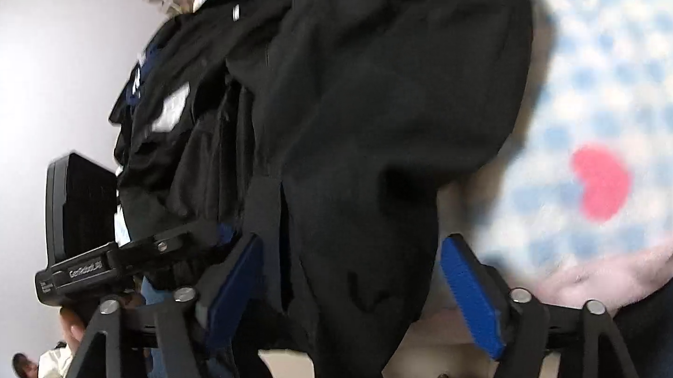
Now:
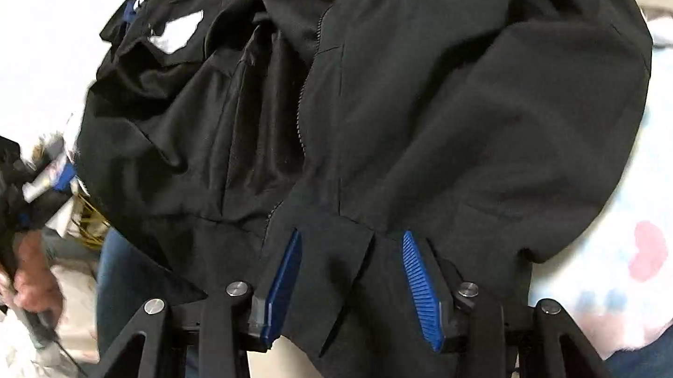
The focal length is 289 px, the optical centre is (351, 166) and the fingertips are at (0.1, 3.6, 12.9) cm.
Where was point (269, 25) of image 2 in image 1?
[236, 84]
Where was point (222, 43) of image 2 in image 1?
[204, 109]
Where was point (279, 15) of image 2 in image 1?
[241, 73]
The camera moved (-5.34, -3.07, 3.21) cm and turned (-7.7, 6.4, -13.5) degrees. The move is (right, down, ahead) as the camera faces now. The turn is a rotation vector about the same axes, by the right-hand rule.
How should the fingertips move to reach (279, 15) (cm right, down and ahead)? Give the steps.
Match in image 1: (241, 73)
Lens distortion: large, but it mostly cancels out here
Without the rotation = (241, 73) rotated by (7.7, -6.4, 13.5) degrees = (227, -8)
Parallax in x = 227 - 279 = -52 px
Pixels from centre = 227 - 351 = -124 px
Depth = (focal length * move right - pixels from centre * move ahead) / parallax = (289 * (-5.34) - (-124) * 3.21) / (-52) = (-1543.26 - (-398.04)) / (-52) = -1145.22 / (-52) = 22.0 cm
Right of the camera ~ -6.2 cm
Down from the camera ~ -13.2 cm
From the fingertips = (right, down, depth) - fingertips = (-6.2, -13.2, 22.0) - (0.1, 3.6, 12.9) = (-6.3, -16.8, 9.1) cm
Between the fingers? no
